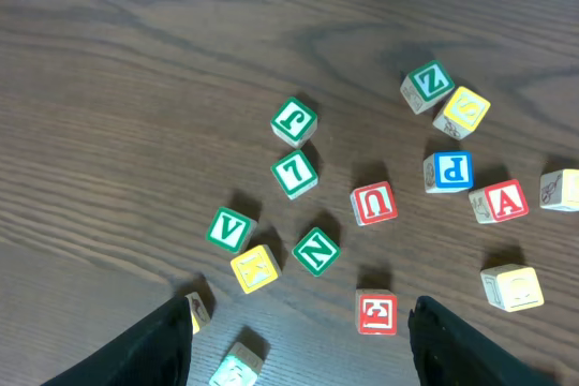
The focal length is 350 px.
Whether the yellow block at (254, 266) is to the gripper's right. Yes or no? -> no
Advance the TCP 20 centimetres along its approach direction: would it remain short of the yellow block at (254, 266)? Yes or no? -> no
How big is the sideways gap from the hand to the red-framed cube at (373, 203), and which way? Report lengths in cm. Use signs: + is right. -> 6.2
Is the red-framed cube at (373, 203) still farther away than 50 centimetres along the line the tool tip is pointing? Yes or no? -> no
